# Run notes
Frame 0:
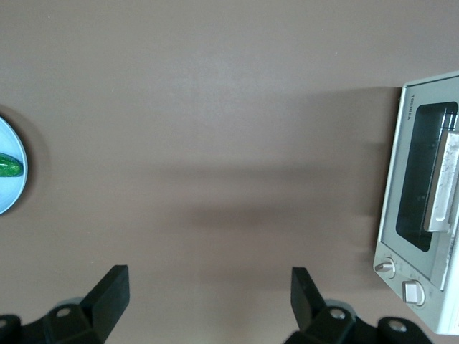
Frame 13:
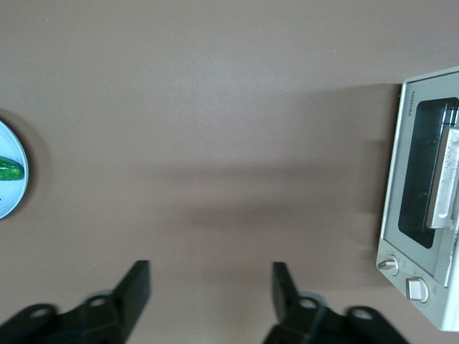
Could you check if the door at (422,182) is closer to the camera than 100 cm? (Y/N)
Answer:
Y
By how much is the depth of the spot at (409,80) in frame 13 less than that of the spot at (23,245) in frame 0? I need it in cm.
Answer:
9.5 cm
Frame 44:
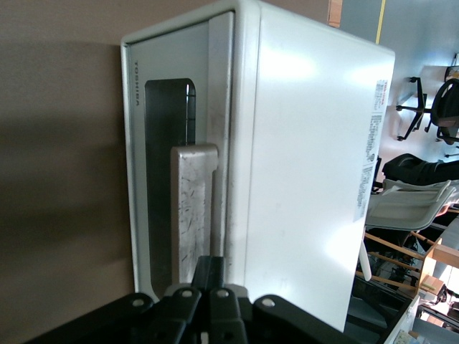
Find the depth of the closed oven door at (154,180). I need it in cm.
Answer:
25.7 cm
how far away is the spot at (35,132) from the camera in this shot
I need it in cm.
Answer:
26.3 cm
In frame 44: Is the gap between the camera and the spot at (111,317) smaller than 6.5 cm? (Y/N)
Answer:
N
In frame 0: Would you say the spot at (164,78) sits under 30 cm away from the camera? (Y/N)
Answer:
N
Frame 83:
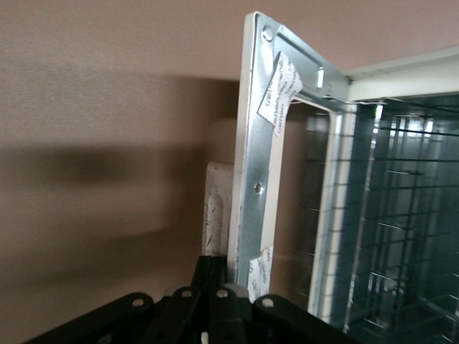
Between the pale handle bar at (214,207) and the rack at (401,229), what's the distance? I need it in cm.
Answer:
26.0 cm
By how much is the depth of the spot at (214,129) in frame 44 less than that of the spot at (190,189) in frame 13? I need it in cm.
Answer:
37.9 cm
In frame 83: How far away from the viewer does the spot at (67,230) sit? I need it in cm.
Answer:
20.2 cm
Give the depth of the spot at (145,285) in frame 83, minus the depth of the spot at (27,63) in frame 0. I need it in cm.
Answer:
-26.7 cm
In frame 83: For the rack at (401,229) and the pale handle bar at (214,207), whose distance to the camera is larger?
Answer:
the rack
